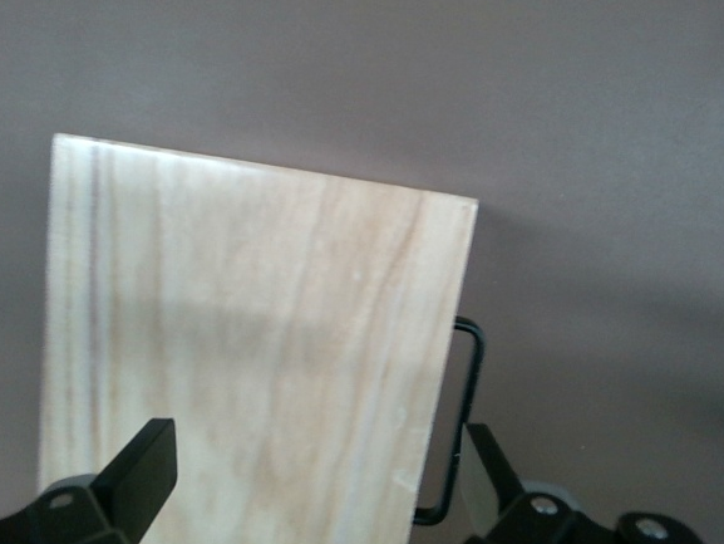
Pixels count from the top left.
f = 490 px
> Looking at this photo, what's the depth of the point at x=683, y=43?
44.8 cm
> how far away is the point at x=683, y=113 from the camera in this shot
45.9 cm
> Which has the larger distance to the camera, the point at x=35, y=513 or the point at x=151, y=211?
the point at x=151, y=211
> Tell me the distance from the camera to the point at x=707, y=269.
48.3 cm
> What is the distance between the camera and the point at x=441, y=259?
28.5 cm
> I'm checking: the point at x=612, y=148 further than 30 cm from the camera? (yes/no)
yes
